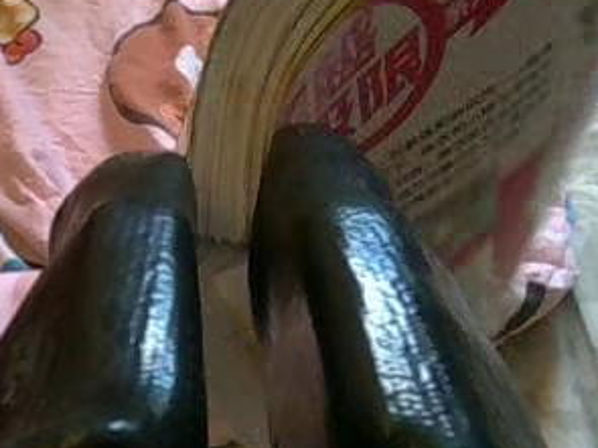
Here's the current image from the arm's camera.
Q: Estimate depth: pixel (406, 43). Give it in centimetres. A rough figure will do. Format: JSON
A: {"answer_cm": 12}
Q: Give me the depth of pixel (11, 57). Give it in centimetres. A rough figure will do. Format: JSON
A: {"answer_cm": 65}
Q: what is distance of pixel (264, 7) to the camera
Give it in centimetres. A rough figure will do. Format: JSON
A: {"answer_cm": 9}
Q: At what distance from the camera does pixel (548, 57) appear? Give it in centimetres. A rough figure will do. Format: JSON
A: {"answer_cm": 15}
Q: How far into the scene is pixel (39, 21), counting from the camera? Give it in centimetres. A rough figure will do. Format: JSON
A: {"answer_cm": 69}
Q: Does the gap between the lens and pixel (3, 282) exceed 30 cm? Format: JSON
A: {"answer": true}
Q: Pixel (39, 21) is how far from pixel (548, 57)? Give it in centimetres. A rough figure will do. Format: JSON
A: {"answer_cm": 62}
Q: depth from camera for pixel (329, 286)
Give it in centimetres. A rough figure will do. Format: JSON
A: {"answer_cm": 7}
